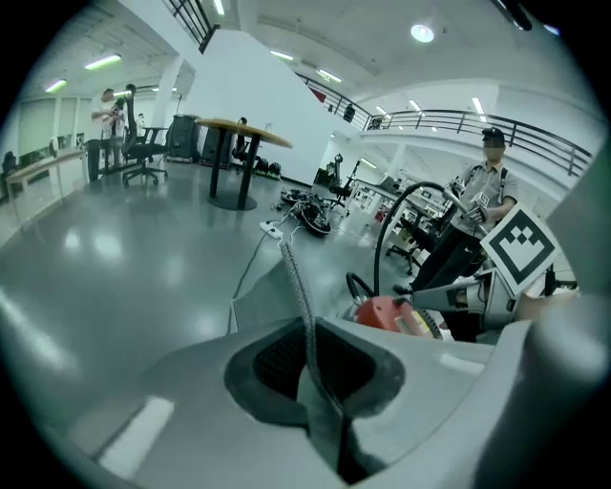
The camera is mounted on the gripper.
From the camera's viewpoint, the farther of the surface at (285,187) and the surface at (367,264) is the surface at (285,187).
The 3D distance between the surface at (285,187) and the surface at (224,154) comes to 1.56 m.
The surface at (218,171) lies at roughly 1.25 m from the camera.
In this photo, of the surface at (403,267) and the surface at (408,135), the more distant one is the surface at (408,135).
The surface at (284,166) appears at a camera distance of 3.56 m.
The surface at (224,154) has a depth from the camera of 2.58 m.
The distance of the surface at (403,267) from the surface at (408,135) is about 3.59 m.
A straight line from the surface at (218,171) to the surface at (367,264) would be 1.76 m long.
